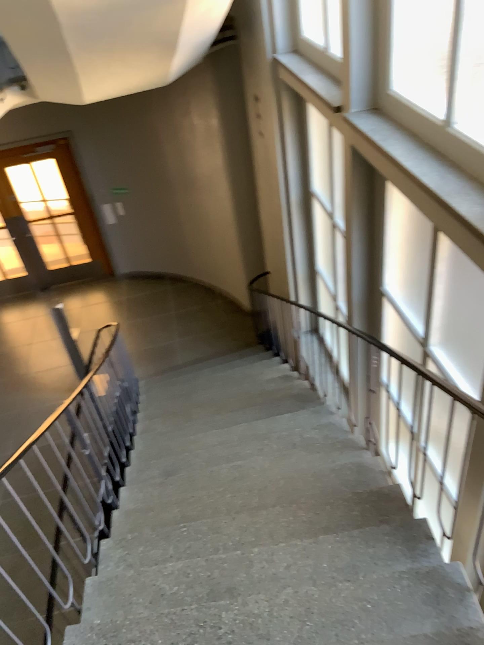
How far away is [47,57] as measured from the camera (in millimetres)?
3674

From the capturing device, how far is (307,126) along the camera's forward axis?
13.8ft

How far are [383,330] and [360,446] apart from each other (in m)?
0.78

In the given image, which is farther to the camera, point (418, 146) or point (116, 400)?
point (116, 400)

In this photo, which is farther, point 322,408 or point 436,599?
point 322,408

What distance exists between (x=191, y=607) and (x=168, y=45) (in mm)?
3574

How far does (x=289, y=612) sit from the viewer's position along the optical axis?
6.90ft

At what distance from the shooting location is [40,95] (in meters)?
4.46

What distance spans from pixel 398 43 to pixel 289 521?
245cm

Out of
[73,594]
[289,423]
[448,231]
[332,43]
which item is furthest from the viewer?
[289,423]

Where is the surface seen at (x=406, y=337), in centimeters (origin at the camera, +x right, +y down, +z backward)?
(100, 13, -326)

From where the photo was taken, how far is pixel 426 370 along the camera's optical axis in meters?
3.00

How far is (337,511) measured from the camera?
277cm

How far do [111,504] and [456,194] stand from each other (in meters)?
2.56

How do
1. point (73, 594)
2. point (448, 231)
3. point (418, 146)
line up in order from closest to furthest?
point (448, 231) → point (73, 594) → point (418, 146)

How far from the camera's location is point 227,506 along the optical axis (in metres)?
3.01

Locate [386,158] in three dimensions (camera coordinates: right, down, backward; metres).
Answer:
(0.67, -0.73, -2.50)

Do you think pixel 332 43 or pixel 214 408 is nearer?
pixel 332 43

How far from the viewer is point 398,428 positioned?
368 centimetres

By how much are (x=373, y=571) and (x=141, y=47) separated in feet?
11.5

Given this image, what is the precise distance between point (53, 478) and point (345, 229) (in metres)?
2.23

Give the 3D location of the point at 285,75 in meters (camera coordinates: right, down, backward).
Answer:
(0.33, -1.79, -4.01)

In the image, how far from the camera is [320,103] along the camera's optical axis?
3318mm
